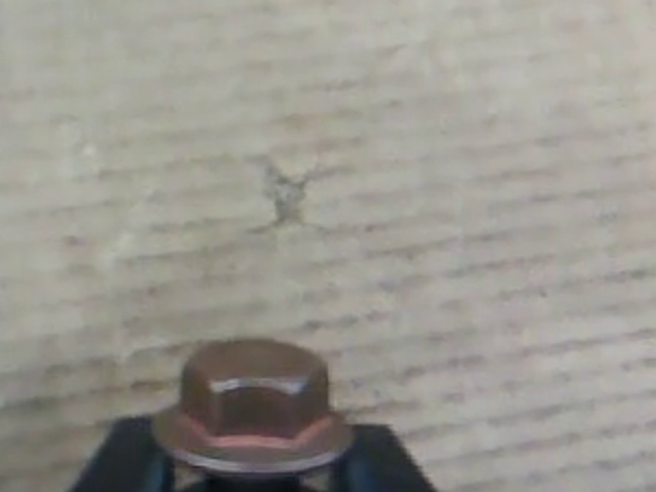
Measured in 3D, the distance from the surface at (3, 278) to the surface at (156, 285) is 0.8 inches.
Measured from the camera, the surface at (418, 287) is 6.1 inches away.
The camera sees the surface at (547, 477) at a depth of 6.1 inches.
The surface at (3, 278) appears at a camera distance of 5.6 inches.
